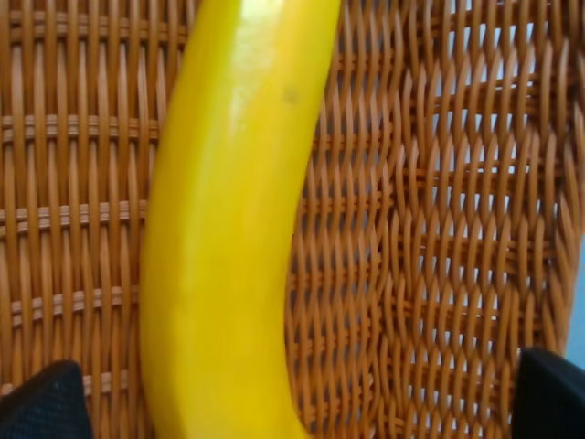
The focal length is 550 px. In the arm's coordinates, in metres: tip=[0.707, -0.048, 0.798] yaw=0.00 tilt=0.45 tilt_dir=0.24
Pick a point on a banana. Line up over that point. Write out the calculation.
Banana: pixel (223, 238)
Where the gripper would land: (267, 317)
Error right in the image: about -0.011 m
Error up in the image: about 0.022 m
Image right, in the arm's axes = (cos(yaw), sin(yaw)) = (cos(0.00), sin(0.00)) = (1.000, 0.000)
Image up, in the arm's axes = (-sin(yaw), cos(yaw)) = (0.000, 1.000)
Move = error right * image right + error up * image up = -0.011 * (1.000, 0.000) + 0.022 * (0.000, 1.000) = (-0.011, 0.022) m
Goal = tip + move = (0.707, -0.048) + (-0.011, 0.022) = (0.696, -0.026) m
Distance to move = sqrt((-0.011)^2 + 0.022^2) = 0.025 m
Lined up already (within 0.02 m)? 0.025 >= 0.02, so no
